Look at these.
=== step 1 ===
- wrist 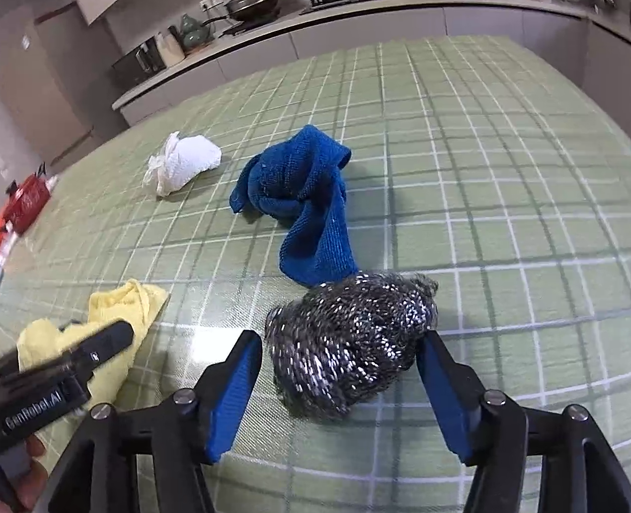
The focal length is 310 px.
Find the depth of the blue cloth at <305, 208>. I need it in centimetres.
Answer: approx. 16.8 cm
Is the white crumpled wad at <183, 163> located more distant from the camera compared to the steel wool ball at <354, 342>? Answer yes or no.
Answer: yes
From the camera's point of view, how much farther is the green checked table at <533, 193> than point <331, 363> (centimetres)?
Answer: approx. 4.7 cm
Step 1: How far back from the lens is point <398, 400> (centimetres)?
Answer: approx. 11.1 cm
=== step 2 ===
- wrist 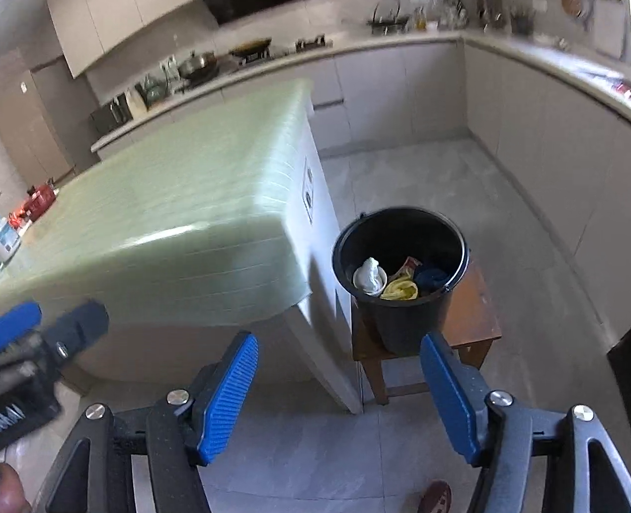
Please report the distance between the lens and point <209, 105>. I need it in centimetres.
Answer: approx. 182.9 cm
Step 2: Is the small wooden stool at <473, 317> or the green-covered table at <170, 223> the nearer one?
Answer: the green-covered table
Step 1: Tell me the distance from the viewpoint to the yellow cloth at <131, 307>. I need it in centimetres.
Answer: approx. 18.4 cm
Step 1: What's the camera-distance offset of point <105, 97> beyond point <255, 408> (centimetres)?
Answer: approx. 145.5 cm
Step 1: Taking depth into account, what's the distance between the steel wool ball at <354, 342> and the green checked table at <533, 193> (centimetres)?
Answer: approx. 14.3 cm
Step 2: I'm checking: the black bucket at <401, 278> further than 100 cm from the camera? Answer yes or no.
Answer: no
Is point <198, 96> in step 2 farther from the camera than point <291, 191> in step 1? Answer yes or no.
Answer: yes
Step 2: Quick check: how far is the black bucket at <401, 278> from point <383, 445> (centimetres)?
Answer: approx. 60.9 cm
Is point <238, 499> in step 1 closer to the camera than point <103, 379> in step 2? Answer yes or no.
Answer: yes
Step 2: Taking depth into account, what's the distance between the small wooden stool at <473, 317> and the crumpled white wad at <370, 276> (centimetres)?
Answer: approx. 28.1 cm
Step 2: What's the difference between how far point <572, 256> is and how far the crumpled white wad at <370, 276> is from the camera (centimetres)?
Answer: approx. 40.2 cm
